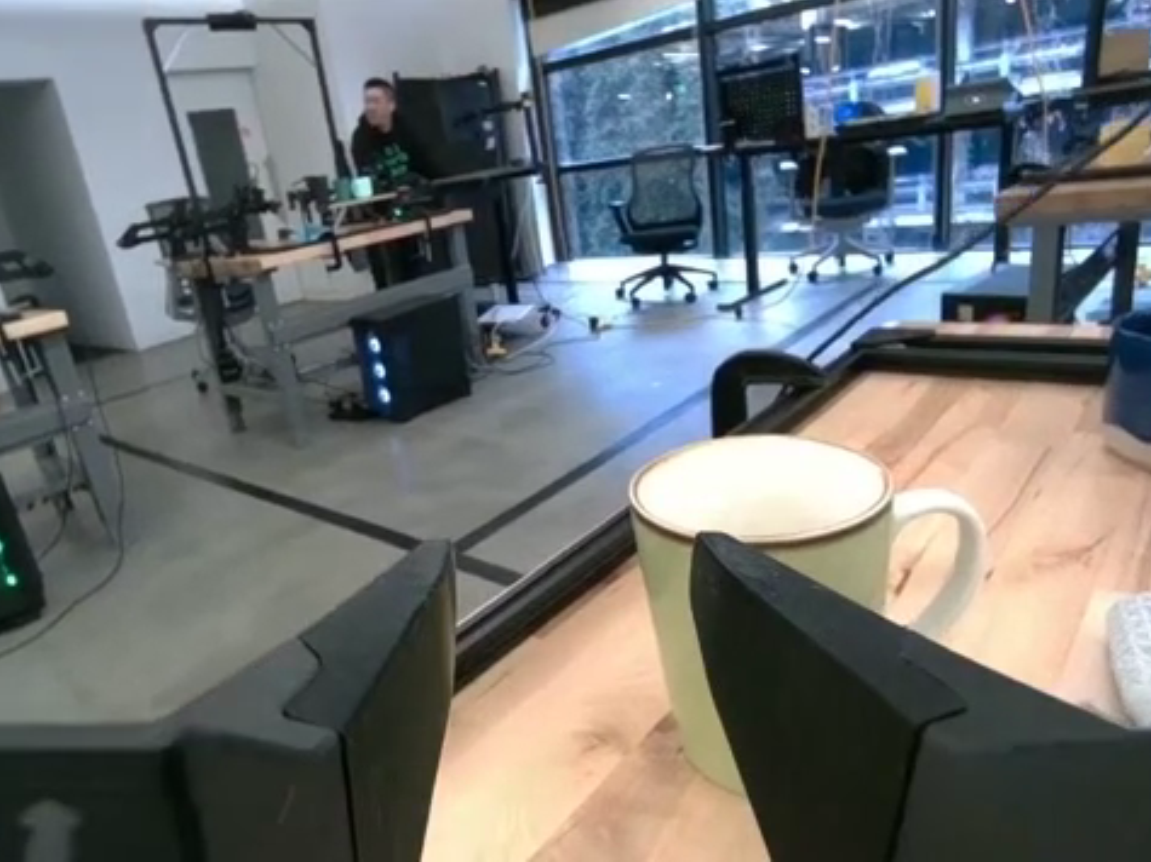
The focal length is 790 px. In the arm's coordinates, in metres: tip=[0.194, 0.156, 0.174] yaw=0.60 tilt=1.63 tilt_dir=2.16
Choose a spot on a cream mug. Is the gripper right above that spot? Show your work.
Cream mug: at (670, 611)
Going straight down, the gripper lands: below the picture
Gap right in the picture: about 0.040 m
Gap up in the picture: about 0.161 m
Picture right, in the arm's axes = (cos(yaw), sin(yaw)) = (cos(0.60), sin(0.60)) = (0.825, 0.565)
Picture up, in the arm's axes = (-sin(yaw), cos(yaw)) = (-0.565, 0.825)
Move = gap right * picture right + gap up * picture up = 0.040 * (0.825, 0.565) + 0.161 * (-0.565, 0.825) = (-0.058, 0.155) m
Goal = tip + move = (0.194, 0.156) + (-0.058, 0.155) = (0.136, 0.311) m
Distance to move = sqrt((-0.058)^2 + 0.155^2) = 0.165 m
Lined up (within 0.02 m)? 0.165 >= 0.02, so no
